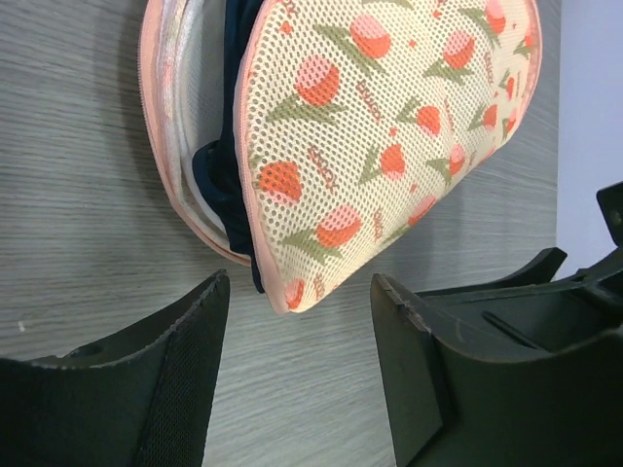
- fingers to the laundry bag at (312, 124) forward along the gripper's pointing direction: 6.5 cm.
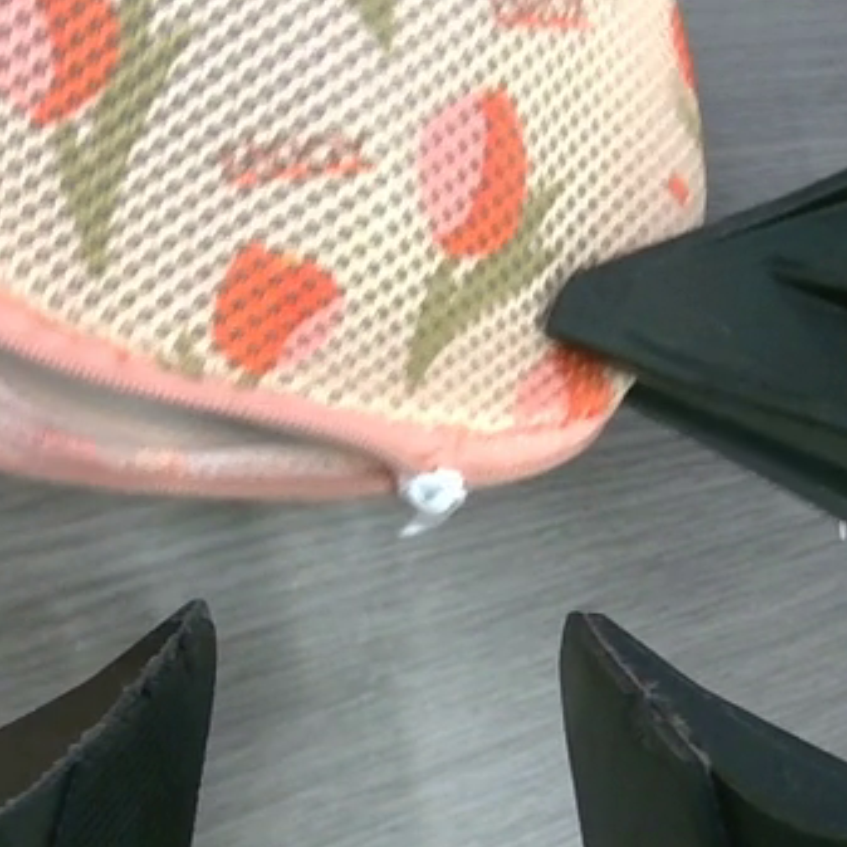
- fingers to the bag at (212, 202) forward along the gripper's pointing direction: 4.2 cm.
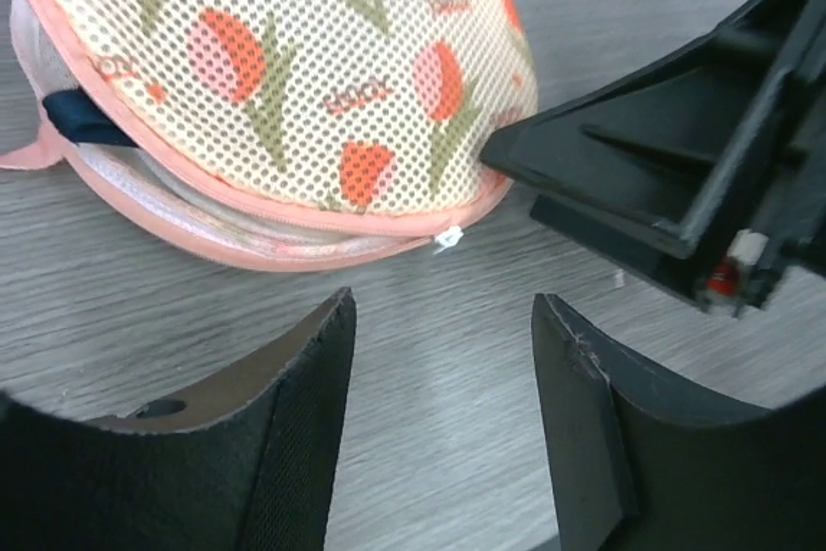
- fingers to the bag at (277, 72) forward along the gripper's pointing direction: 7.1 cm.
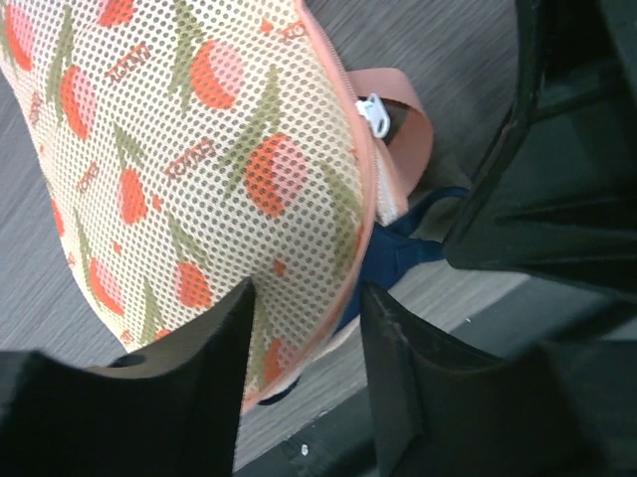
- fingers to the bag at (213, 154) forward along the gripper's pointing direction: 3.7 cm.
